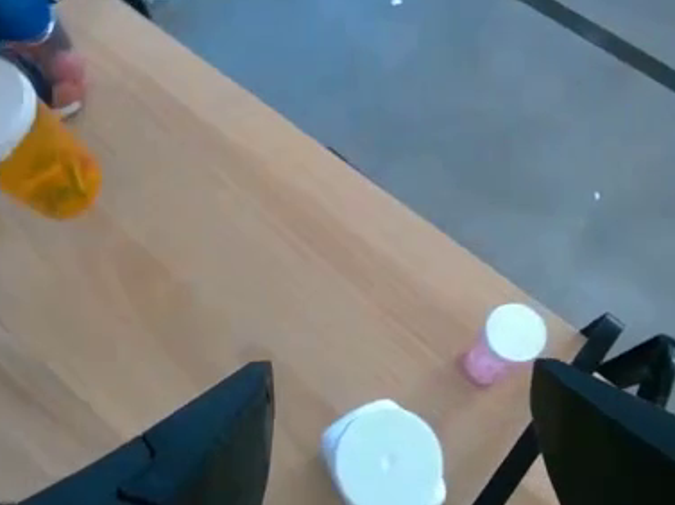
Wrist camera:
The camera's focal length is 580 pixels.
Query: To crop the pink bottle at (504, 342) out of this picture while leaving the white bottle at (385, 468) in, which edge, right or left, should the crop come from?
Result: right
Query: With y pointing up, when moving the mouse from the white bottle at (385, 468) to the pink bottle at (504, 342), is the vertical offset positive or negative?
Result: positive
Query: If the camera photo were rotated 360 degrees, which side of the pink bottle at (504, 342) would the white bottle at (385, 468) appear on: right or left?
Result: left
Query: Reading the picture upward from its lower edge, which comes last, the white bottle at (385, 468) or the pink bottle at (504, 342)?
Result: the pink bottle
